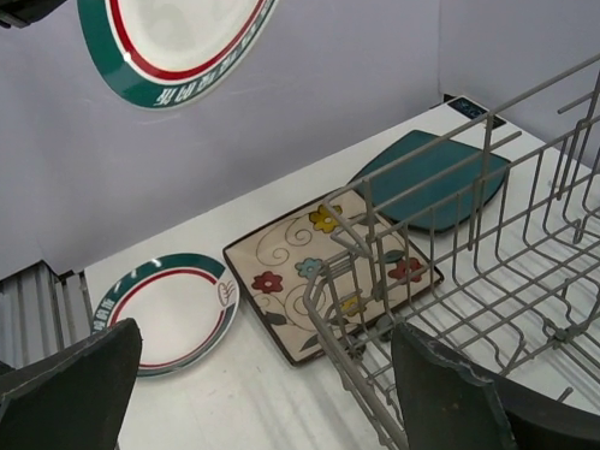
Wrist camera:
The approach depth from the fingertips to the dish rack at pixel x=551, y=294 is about 0.201 metres.
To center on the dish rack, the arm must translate right.
